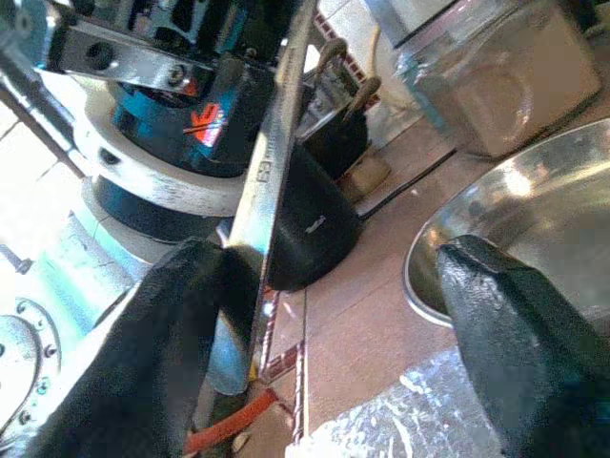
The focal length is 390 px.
Question: I'd like to know which is nearer the camera: the surface at (x=490, y=208) or the surface at (x=238, y=122). Tell me briefly.
Answer: The nearer one is the surface at (x=238, y=122).

Question: Is the surface at (x=580, y=114) in front of the surface at (x=148, y=126), as seen from the camera?
Answer: no

Question: Tell me how far it is between the surface at (x=101, y=121) and the surface at (x=238, y=122). Tell me briefly.
Answer: Straight line: 4.4cm.

Question: Camera-wise, the surface at (x=143, y=197) or the surface at (x=454, y=392), which is closer? Tell me briefly.
Answer: Pretty sure it's the surface at (x=143, y=197).

Question: Estimate the camera's range to the surface at (x=101, y=121). Tell me briefly.
Answer: I'd estimate 11.3cm.

